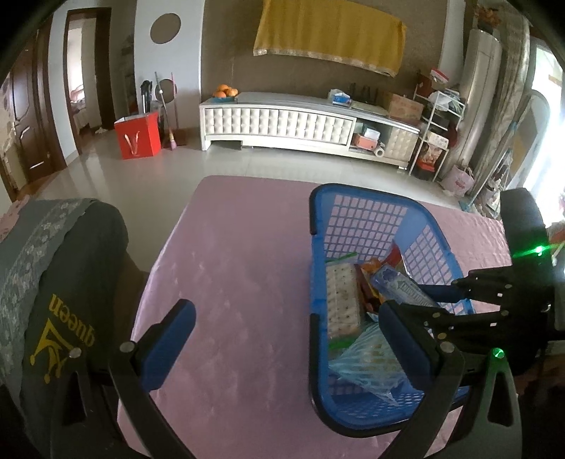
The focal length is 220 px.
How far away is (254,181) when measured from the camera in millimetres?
488

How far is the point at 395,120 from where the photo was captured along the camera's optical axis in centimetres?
136.8

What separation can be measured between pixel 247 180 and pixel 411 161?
1.738m

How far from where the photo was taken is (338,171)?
149.4 centimetres

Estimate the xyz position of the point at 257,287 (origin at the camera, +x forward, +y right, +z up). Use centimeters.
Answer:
(30.4, -4.1, -7.2)

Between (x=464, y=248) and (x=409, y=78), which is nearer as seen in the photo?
(x=464, y=248)

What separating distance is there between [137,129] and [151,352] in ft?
6.083

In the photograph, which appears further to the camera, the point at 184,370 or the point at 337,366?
the point at 184,370

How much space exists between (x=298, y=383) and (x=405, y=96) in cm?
202.8

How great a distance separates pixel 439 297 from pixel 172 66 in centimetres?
215.9

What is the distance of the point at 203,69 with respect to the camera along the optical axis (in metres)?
1.342

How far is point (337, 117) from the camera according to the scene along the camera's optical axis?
54.66 inches

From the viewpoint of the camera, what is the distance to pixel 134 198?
111.2 centimetres

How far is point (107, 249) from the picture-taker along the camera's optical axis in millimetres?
415

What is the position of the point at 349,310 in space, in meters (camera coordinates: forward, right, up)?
(0.237, 0.075, -0.086)

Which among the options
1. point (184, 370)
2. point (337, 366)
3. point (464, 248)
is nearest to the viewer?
point (337, 366)

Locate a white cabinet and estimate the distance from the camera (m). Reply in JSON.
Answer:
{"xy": [283, 124], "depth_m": 1.432}

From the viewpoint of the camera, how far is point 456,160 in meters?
1.456

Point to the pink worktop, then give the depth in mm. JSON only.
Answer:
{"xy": [240, 247], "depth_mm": 351}
